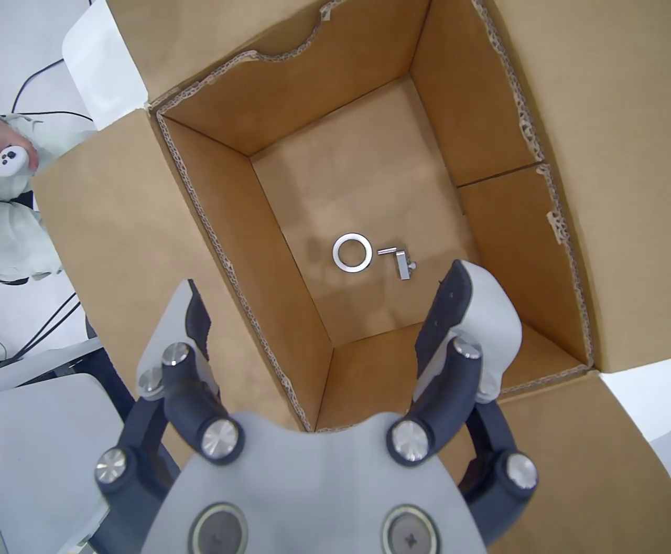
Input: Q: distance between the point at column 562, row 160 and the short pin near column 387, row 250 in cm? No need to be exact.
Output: 19
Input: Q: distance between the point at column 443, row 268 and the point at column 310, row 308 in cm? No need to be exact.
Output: 18
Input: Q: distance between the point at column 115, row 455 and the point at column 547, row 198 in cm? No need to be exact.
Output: 24
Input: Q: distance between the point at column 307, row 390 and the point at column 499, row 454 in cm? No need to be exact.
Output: 20
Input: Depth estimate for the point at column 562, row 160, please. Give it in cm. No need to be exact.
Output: 14
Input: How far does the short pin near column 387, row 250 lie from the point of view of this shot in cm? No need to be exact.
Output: 31
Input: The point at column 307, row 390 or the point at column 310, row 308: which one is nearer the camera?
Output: point at column 307, row 390
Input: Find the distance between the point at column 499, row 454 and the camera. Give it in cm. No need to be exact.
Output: 6
